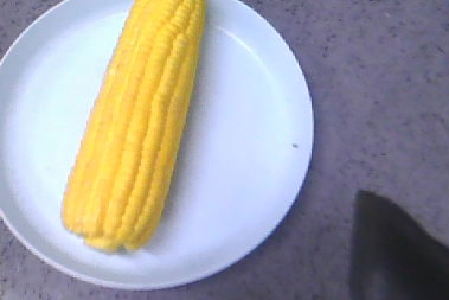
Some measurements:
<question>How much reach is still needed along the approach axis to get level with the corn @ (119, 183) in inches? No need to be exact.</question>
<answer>6 inches</answer>
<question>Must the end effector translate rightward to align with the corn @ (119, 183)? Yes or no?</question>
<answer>no</answer>
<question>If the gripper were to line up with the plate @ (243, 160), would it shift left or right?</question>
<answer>right</answer>
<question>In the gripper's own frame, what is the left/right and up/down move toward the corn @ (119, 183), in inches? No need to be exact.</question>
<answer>left by 1 inch, then down by 3 inches</answer>
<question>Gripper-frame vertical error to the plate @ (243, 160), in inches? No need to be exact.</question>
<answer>down by 3 inches</answer>
